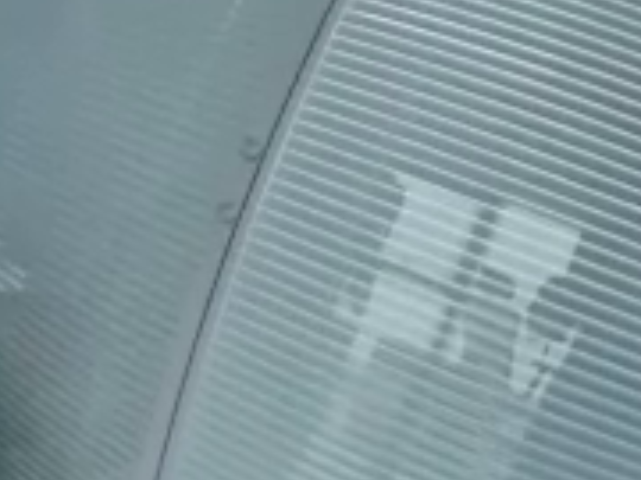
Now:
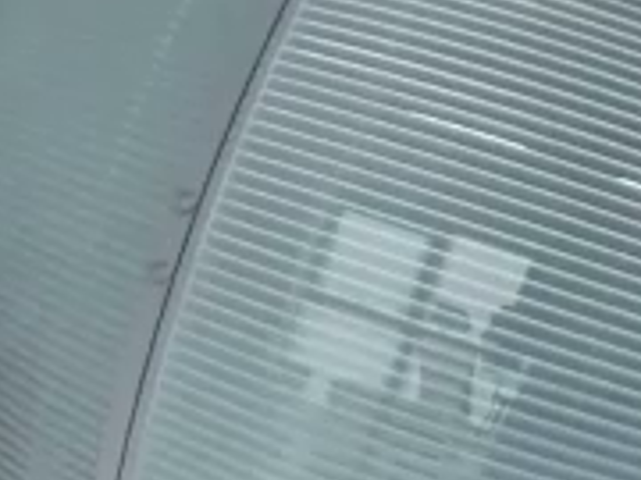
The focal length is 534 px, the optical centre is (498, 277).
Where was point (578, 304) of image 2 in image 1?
[619, 280]
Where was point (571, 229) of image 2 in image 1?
[615, 204]
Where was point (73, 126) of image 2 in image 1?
[141, 85]
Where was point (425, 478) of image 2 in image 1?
[463, 428]
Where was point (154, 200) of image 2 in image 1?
[219, 157]
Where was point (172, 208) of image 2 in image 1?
[235, 164]
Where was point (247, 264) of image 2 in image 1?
[301, 225]
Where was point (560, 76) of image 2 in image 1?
[611, 49]
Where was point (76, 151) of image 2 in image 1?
[144, 108]
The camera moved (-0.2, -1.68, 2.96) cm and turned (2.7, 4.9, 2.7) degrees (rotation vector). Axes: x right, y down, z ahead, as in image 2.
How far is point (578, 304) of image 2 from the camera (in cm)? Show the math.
Match in image 1: (619, 280)
Lens distortion: small
Corrected for the turn = (619, 280) rotated by (-2.7, -4.9, -2.7) degrees = (572, 300)
Shift in x = 572 - 578 = -6 px, too small to triangulate
Depth by eye ≈ 66.5 cm
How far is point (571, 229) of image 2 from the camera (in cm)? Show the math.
Match in image 1: (615, 204)
Lens distortion: small
Corrected for the turn = (615, 204) rotated by (-2.7, -4.9, -2.7) degrees = (565, 226)
Shift in x = 565 - 571 = -6 px, too small to triangulate
Depth by eye ≈ 67.3 cm
